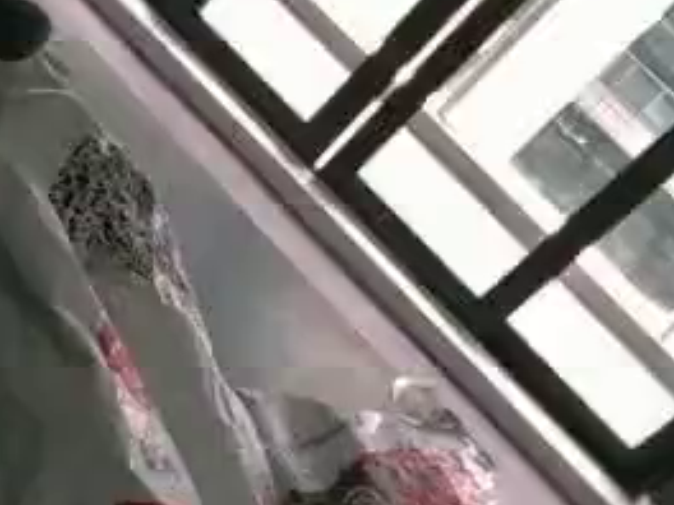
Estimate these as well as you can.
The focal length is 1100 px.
- the surface at <568, 335> observed depth: 2.77 m
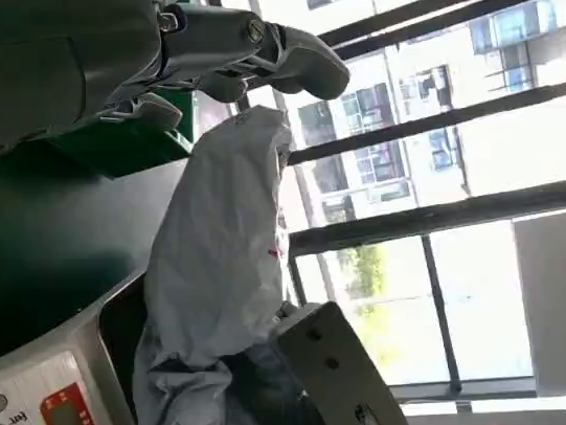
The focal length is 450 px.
- the surface at <444, 310> observed depth: 2.89 m
